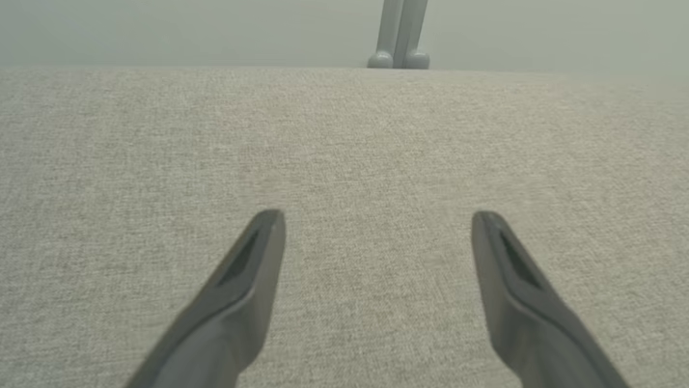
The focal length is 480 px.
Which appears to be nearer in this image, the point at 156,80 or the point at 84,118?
the point at 84,118

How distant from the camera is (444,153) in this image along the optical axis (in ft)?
0.808

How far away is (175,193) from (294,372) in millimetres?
95

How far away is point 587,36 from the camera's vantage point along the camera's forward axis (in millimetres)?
725

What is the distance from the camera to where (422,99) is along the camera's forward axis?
294 millimetres

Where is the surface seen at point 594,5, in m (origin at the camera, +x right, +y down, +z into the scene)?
(0.374, -0.281, 0.687)

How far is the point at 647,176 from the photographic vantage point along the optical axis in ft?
0.828

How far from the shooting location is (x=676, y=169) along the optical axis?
264 mm

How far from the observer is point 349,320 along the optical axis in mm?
163

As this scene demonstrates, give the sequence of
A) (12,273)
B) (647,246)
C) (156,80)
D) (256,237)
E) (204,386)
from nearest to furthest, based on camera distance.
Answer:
(204,386)
(256,237)
(12,273)
(647,246)
(156,80)

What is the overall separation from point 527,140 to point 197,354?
0.780 feet

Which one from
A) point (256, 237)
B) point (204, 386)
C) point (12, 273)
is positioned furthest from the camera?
point (12, 273)

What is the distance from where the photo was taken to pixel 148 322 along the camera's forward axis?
0.505 feet

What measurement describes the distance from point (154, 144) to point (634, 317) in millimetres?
219

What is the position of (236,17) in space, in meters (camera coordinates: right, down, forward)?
(-0.124, -0.207, 0.566)

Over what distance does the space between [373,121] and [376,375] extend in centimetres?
15.1

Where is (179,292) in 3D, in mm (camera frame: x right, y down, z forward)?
(-55, 34, 164)

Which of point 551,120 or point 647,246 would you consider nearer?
point 647,246

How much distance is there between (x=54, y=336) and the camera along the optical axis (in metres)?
0.147

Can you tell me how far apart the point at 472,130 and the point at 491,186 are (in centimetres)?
5.1

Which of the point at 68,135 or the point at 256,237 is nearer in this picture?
the point at 256,237

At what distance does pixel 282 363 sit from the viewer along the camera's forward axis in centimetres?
14.9

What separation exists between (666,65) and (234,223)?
905 mm
